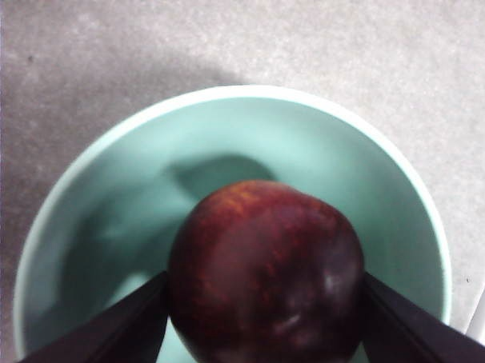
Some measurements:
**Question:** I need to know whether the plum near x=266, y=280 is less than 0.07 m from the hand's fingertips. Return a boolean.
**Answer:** True

